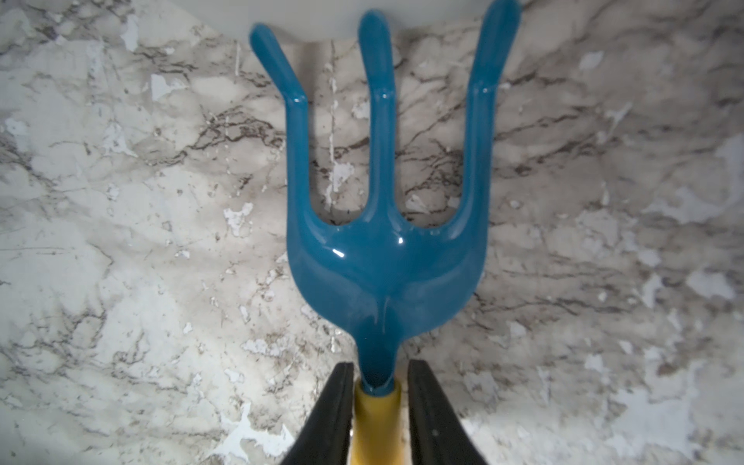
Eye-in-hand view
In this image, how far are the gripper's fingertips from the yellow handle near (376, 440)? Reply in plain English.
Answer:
It measures 0.7 inches.
